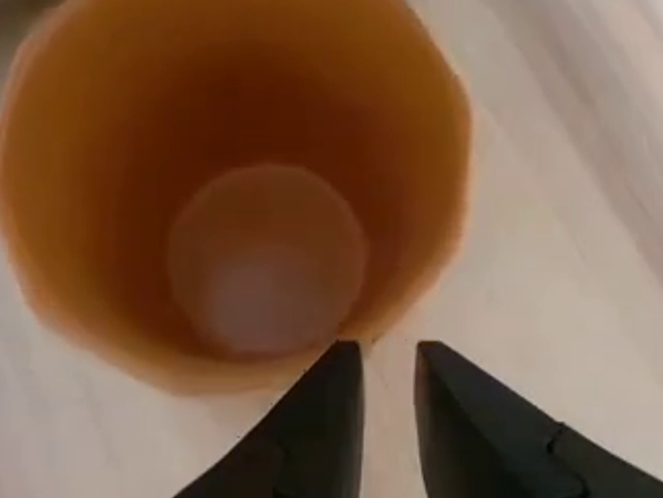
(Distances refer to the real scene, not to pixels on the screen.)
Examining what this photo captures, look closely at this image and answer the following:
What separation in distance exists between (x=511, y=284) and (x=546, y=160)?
45 mm

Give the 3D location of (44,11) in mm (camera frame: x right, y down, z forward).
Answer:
(-101, -83, 235)

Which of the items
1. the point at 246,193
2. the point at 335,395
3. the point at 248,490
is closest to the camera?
the point at 248,490

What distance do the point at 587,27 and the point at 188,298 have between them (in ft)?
0.552

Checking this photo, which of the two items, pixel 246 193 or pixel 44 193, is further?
pixel 246 193

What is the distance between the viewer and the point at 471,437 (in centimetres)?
7.7

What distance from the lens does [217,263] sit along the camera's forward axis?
212 mm

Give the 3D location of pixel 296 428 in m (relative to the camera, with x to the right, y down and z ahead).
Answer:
(-0.004, 0.020, 0.074)

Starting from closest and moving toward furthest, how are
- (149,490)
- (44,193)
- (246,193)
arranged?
(44,193)
(149,490)
(246,193)

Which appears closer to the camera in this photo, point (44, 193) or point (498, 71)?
point (44, 193)

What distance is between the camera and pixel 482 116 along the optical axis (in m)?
0.230

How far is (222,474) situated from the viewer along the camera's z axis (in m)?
0.064

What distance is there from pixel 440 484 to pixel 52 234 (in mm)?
95

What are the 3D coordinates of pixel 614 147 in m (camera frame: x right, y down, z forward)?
(0.096, -0.034, 0.228)

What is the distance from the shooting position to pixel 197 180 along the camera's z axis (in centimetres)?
21.1

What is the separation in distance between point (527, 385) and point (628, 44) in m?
0.128

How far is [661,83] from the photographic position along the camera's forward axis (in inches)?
9.24

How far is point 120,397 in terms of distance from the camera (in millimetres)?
203

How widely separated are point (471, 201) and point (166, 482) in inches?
5.14

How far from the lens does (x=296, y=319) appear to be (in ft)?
0.679

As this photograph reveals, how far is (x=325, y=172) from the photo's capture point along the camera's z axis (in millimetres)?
212

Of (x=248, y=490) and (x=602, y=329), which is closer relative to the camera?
(x=248, y=490)
